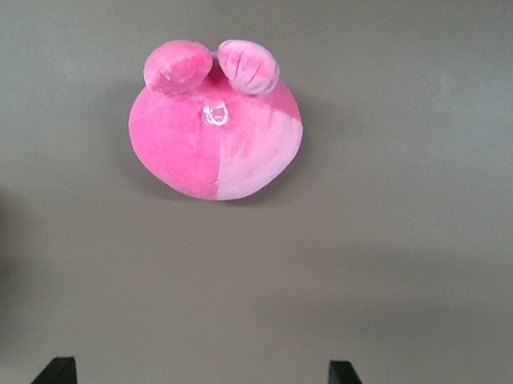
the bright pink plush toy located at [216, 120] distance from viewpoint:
387 millimeters
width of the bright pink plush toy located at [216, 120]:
178 millimeters
